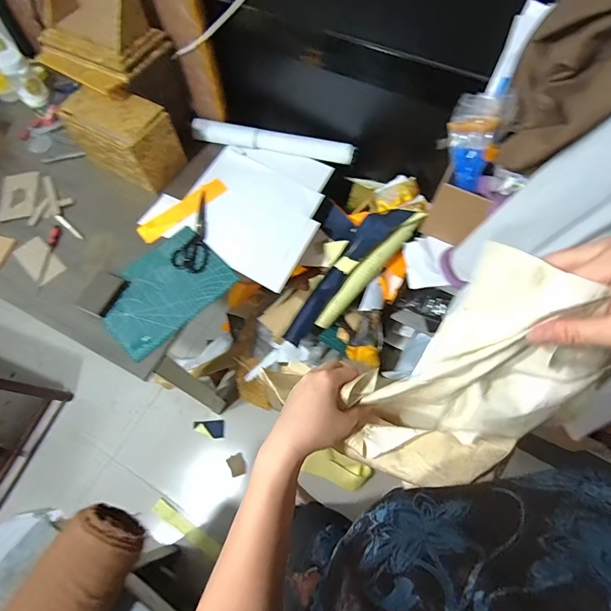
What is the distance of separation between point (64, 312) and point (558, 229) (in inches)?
38.70

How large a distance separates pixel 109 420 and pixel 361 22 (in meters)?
1.483

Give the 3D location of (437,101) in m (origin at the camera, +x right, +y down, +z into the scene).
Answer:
(0.282, -0.436, 0.796)

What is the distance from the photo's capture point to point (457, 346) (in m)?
0.335

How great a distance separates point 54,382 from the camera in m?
1.503

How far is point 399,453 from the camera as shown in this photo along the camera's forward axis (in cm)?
41.2

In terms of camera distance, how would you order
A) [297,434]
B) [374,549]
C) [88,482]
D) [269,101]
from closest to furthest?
[374,549], [297,434], [269,101], [88,482]

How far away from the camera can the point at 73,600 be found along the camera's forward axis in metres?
0.544

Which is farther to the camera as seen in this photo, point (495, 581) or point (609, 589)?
point (495, 581)

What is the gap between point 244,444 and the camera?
1.455m

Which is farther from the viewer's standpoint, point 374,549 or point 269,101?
point 269,101

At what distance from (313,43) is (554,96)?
0.507m

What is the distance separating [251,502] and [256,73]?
3.557 ft

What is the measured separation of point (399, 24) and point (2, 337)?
179.4 centimetres

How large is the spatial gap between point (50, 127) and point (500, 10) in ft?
3.778

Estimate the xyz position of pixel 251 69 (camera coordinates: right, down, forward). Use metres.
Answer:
(-0.151, -0.656, 1.037)

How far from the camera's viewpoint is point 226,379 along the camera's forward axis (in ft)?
4.715

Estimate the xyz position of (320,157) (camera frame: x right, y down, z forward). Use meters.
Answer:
(0.040, -0.405, 1.020)

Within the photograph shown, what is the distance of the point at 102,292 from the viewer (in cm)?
84.6

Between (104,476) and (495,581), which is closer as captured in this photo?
(495,581)

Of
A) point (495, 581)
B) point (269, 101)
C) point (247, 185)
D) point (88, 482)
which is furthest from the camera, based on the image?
point (88, 482)

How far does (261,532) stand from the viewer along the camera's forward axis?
34.3cm

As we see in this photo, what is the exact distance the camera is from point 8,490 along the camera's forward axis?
132.7cm
